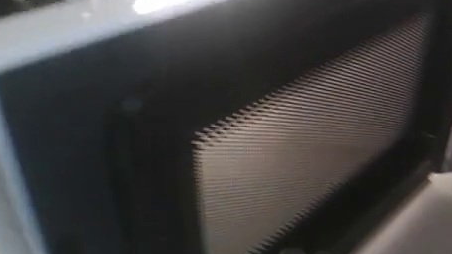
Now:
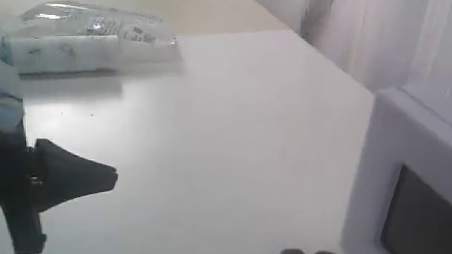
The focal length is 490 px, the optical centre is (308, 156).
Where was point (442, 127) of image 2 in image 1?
out of view
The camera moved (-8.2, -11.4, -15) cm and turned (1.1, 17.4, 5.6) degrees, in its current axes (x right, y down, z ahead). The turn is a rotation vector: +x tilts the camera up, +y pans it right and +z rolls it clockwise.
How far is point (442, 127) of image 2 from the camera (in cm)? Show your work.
Match in image 1: out of view, so can't triangulate
Depth ≈ 44.2 cm
